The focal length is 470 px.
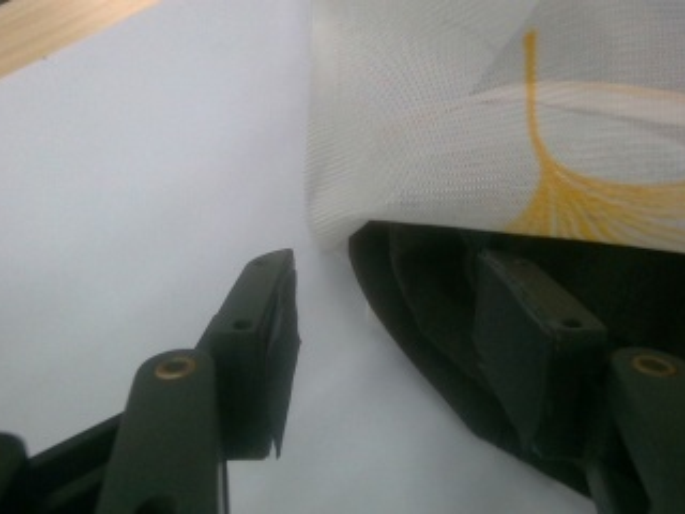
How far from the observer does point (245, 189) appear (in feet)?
0.649

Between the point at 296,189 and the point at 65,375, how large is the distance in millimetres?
111

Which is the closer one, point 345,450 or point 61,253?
point 345,450

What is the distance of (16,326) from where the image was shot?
17.4cm

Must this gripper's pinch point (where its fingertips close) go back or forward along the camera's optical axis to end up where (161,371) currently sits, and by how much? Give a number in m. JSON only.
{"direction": "back", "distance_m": 0.045}

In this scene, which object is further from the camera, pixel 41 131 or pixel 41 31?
pixel 41 31

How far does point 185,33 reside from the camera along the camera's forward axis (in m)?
0.245

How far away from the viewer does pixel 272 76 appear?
0.227 metres

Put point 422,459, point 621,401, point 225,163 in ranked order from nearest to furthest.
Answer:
point 621,401 → point 422,459 → point 225,163

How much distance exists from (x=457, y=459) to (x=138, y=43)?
247 mm

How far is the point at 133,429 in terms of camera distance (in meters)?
0.056

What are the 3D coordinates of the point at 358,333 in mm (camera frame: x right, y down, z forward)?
(6, 27, 168)

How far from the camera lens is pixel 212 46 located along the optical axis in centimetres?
23.9

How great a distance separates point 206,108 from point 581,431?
0.671 ft

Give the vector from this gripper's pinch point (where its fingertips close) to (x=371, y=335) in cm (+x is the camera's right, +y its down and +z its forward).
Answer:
(0.1, 2.1, 5.4)

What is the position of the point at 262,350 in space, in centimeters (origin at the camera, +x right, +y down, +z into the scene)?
(-1.3, 1.5, 7.3)

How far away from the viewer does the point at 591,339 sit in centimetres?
6.9

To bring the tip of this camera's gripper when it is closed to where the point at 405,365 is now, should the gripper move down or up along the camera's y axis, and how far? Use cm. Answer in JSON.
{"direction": "down", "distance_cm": 3.0}

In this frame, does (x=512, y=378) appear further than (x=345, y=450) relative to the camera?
No

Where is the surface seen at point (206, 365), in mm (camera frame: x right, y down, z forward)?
(-20, 16, 69)

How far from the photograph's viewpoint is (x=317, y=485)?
0.479ft

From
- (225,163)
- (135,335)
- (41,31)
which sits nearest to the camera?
(135,335)

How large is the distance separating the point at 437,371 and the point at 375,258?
1.59 inches

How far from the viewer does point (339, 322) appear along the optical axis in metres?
0.170

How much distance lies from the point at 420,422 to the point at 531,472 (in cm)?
3.7

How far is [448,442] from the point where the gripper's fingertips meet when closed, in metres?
0.069

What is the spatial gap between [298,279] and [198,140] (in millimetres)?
85
